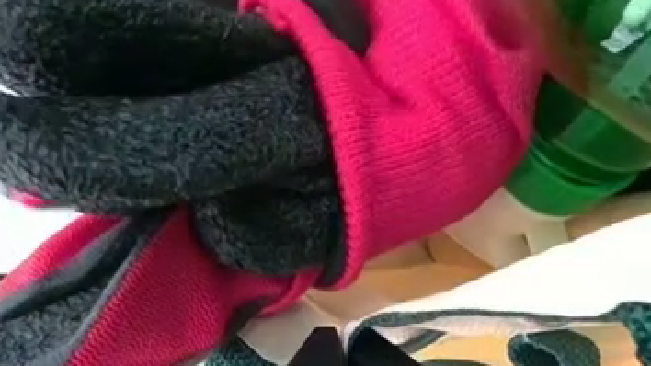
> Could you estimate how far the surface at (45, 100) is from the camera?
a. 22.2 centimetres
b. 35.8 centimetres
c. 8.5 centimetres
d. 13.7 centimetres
c
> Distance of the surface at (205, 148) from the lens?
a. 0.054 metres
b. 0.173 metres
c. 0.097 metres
c
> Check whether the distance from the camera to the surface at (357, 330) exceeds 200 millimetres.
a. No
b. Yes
a
